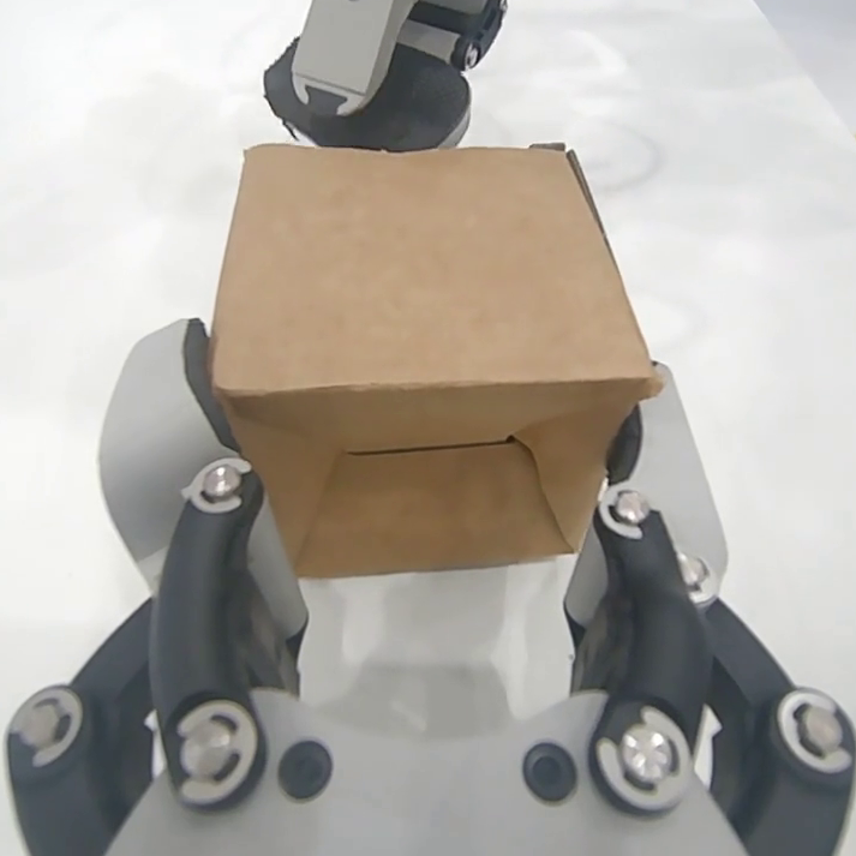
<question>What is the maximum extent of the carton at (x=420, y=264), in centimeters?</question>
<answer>10.5 cm.</answer>
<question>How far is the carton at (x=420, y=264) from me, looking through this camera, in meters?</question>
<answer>I'd estimate 0.111 m.</answer>
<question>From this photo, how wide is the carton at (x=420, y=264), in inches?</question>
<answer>It's about 2.9 in across.</answer>
